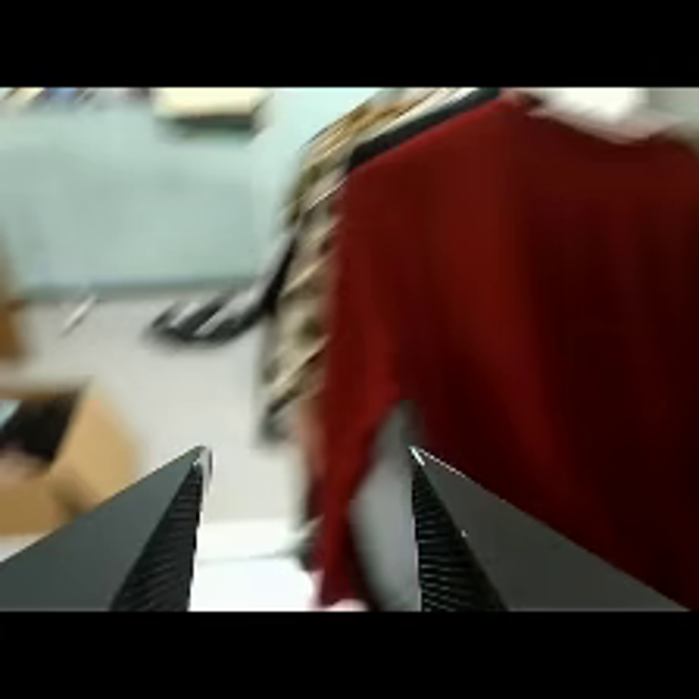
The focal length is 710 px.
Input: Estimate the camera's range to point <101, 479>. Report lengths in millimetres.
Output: 1134mm
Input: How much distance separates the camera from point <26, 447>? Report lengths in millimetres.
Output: 1150mm
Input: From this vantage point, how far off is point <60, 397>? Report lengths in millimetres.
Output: 1289mm
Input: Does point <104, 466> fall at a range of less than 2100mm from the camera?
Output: yes
